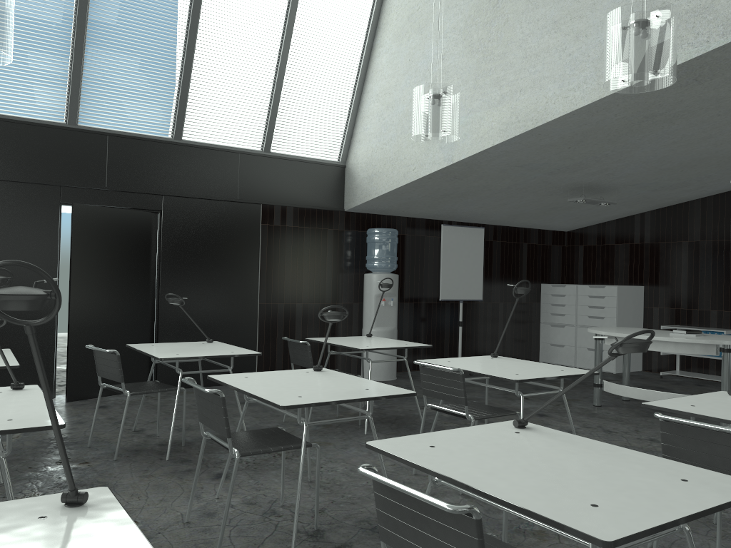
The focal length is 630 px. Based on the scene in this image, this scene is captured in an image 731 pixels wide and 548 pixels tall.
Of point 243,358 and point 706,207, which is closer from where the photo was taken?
point 243,358

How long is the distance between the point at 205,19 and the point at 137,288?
2757 mm

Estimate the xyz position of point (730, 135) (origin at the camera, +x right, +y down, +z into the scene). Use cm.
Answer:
(326, -124, 565)

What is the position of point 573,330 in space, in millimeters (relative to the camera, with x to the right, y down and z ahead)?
(2929, 799, 8911)

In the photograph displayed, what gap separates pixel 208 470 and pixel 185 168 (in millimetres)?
3638

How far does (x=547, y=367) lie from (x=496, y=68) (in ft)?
9.53

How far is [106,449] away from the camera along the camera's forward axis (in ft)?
13.9

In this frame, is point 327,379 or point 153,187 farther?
point 153,187

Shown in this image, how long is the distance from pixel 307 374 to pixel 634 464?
1909 mm

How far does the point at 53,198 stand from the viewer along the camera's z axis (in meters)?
5.85

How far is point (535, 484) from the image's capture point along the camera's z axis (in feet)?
5.42

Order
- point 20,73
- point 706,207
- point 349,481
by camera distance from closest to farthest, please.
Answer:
point 349,481 → point 20,73 → point 706,207

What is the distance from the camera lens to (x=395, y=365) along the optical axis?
294 inches

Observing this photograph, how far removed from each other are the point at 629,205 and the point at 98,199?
636cm

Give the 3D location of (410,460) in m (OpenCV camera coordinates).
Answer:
(0.13, 0.54, 1.84)

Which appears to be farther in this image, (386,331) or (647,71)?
(386,331)

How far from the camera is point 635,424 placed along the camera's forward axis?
17.6ft

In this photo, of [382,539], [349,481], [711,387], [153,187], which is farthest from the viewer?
[711,387]

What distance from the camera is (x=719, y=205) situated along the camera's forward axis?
7.86m

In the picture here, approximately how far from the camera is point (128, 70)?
6.06 meters

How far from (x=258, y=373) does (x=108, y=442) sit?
1.68 m

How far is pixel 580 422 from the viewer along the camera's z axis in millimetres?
5398

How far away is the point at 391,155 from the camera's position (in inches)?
268
